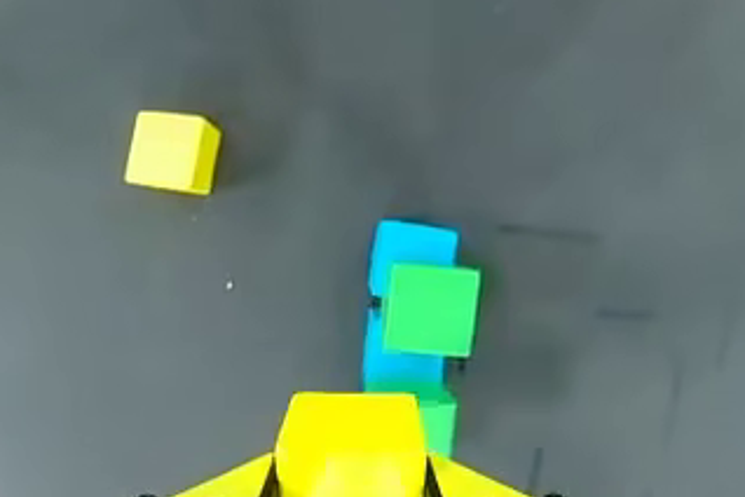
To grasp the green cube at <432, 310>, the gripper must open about 1.3 inches.
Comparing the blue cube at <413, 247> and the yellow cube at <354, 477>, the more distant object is the blue cube.
